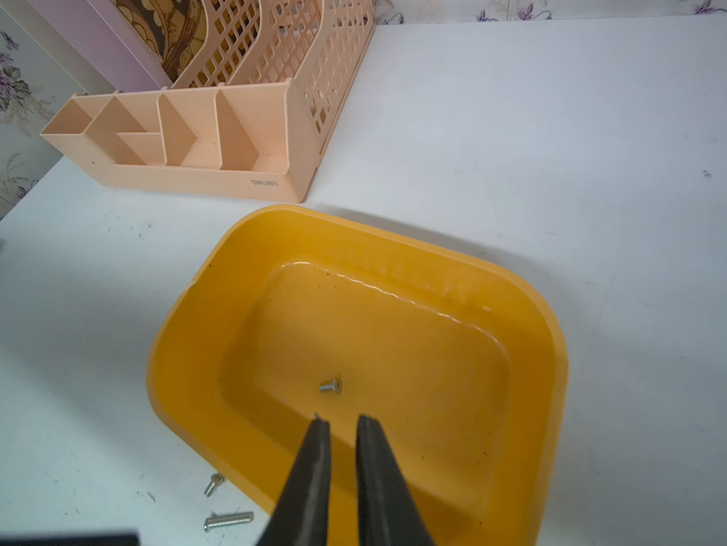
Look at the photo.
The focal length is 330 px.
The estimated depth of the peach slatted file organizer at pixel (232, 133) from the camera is 36.4 centimeters.
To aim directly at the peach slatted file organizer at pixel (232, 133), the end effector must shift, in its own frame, up.
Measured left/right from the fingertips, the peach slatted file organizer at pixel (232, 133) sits 11.4 centimeters to the left.
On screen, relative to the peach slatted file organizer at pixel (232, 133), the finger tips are lower.
